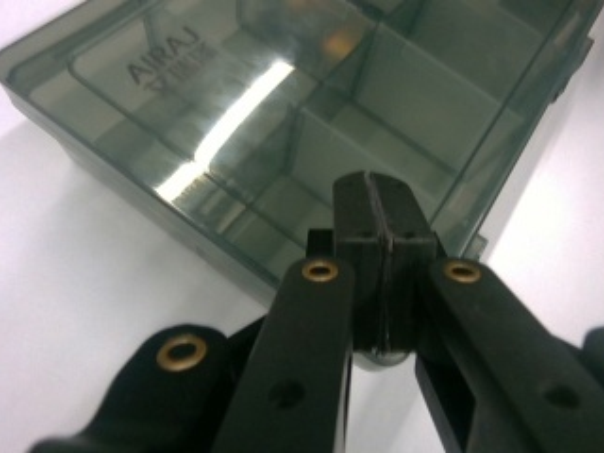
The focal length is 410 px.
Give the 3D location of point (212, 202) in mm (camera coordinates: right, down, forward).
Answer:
(-33, -9, 158)

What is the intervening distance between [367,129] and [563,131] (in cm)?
10.9

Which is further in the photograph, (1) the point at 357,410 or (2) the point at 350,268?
(1) the point at 357,410

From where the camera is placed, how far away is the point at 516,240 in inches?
6.73

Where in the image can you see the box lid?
[221,104]

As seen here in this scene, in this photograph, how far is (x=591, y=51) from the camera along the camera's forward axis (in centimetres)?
23.0

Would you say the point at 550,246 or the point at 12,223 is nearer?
the point at 12,223

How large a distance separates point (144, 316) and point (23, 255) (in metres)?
0.045

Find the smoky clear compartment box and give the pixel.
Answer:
(250,142)

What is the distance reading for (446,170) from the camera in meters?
0.177

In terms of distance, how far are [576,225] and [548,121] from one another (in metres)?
0.060

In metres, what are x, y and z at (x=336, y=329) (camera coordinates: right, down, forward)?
(0.006, 0.016, 0.063)

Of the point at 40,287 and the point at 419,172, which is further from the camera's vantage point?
the point at 419,172

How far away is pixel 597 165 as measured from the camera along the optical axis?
194mm

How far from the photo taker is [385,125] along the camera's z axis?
18.1 cm

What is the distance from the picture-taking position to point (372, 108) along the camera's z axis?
0.182 m

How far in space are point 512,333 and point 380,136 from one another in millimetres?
132

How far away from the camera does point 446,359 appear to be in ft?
0.239

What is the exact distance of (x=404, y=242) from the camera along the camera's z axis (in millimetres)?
82
